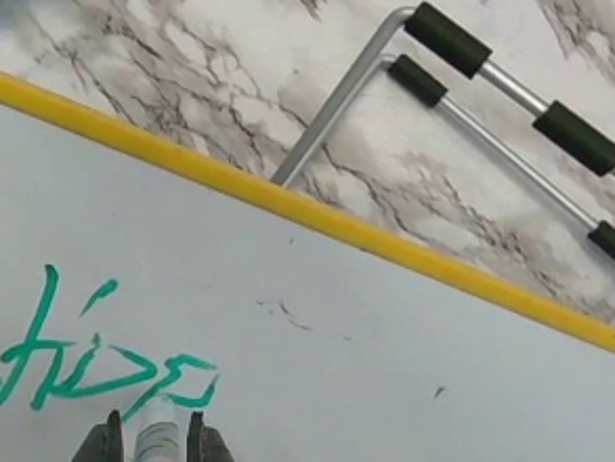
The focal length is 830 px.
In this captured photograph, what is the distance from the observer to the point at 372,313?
0.678ft

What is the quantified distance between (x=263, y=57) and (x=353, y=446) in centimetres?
20.3

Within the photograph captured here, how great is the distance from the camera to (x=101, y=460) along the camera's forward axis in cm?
12.5

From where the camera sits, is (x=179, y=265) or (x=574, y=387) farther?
(x=574, y=387)

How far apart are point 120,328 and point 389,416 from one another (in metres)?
0.074

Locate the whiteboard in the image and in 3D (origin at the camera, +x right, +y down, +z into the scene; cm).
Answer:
(525, 437), at (5.9, 5.6, 22.7)

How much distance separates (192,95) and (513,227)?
0.498 feet

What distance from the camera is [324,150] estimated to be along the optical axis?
365 mm

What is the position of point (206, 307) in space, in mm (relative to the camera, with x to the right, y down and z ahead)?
(-24, 18, 198)

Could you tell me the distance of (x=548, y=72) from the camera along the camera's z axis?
0.408 meters

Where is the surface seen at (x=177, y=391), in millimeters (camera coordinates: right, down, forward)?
(-33, 40, 202)

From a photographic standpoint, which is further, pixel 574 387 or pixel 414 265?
pixel 574 387

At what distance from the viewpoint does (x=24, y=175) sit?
0.180m

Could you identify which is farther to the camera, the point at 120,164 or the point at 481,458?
the point at 481,458

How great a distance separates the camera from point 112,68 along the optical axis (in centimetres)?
34.9

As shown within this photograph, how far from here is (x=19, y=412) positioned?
19.7 cm

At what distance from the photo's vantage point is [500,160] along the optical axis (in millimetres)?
387

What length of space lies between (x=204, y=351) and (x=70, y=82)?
0.600 ft
